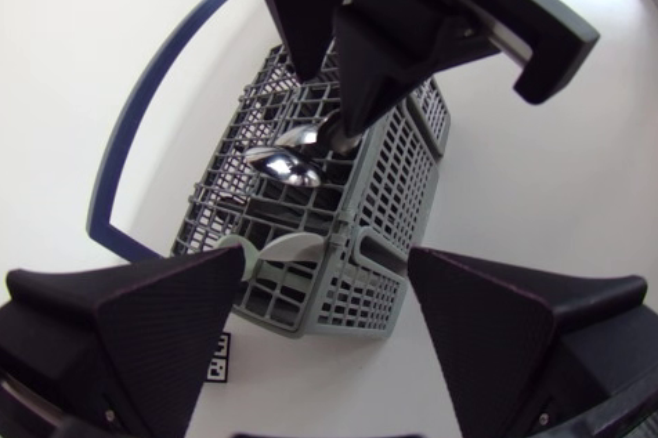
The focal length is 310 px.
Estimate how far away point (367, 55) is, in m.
0.083
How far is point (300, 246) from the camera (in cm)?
13.9
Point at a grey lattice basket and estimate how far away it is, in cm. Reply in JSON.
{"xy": [337, 294], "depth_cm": 15.8}
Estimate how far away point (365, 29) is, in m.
0.078
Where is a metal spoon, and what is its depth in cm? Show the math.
Pixel: (277, 162)
Opposite edges: (249, 149), (322, 181)
Apparent size = √((322 − 249)² + (181 − 149)²) = 80 px
True size ≈ 3.9 cm
Distance = focal length × true size / apparent size = 310 × 3.9 / 80 = 15.1 cm
